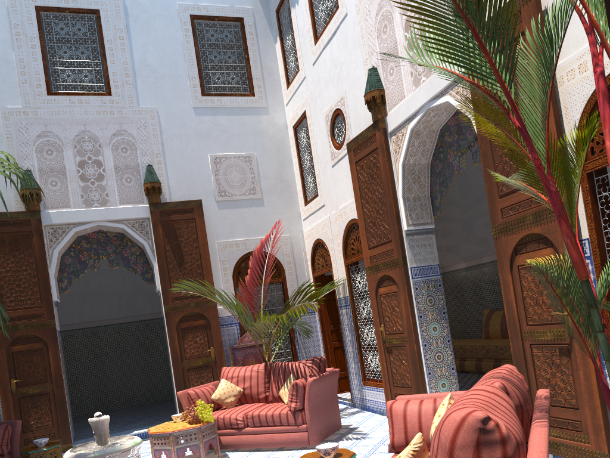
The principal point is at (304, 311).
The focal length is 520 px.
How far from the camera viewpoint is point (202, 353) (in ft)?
19.0

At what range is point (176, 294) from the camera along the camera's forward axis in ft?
18.8

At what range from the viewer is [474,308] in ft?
23.4

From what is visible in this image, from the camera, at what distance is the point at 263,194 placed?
6232 mm

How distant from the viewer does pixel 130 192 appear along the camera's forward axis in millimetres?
5725

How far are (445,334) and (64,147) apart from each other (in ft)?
14.3

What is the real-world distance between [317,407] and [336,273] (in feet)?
6.01

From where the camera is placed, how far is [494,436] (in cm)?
133

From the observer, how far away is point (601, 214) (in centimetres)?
259

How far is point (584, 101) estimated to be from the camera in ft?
8.27

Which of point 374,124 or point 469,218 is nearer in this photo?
point 374,124

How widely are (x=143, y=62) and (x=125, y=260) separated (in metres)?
2.23

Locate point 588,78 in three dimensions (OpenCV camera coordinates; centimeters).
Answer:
(135, -111, 248)

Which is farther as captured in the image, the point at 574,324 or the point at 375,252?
the point at 375,252

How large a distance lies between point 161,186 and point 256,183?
1.11 metres

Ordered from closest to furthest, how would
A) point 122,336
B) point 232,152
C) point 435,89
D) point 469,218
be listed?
1. point 435,89
2. point 232,152
3. point 469,218
4. point 122,336

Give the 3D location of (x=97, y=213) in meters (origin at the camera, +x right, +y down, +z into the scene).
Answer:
(-2.22, -1.05, 5.59)

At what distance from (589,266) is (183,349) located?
4207 millimetres

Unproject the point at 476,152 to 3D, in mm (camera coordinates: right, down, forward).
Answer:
(1215, -1128, 3701)

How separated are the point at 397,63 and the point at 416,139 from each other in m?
0.59

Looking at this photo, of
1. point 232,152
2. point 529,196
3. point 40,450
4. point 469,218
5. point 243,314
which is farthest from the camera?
point 469,218

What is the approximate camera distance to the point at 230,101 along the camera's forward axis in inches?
243

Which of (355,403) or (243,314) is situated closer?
(243,314)
